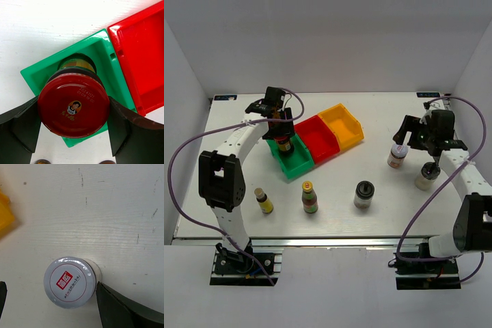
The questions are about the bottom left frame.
Question: Test item: indicate whether the white-lidded jar @ <70, 282> is located left or right of the gripper.
Answer: Right.

Question: How far is the white-lidded jar @ <70, 282> beyond where the jaws currently end, along the gripper axis? No need to be exact.
Answer: About 0.03 meters.

